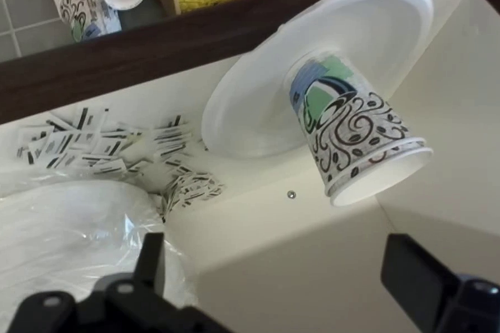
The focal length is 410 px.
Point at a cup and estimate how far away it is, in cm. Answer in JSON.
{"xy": [367, 151], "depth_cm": 29.6}
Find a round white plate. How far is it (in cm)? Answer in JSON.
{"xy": [369, 29], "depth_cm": 34.9}
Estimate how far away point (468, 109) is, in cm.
40.8
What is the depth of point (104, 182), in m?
0.391
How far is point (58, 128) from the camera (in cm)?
32.1
